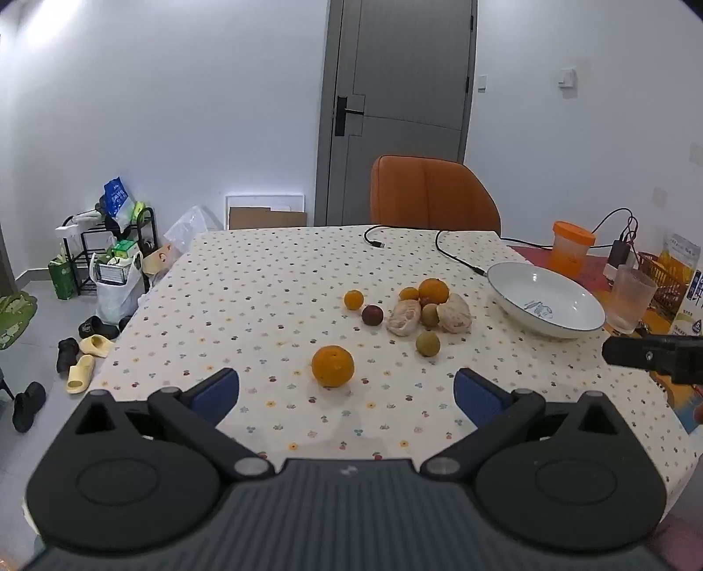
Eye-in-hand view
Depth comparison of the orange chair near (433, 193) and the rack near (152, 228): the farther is the rack.
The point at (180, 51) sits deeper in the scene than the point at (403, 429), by 100.9 cm.
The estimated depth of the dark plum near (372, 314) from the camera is 38.9 cm.
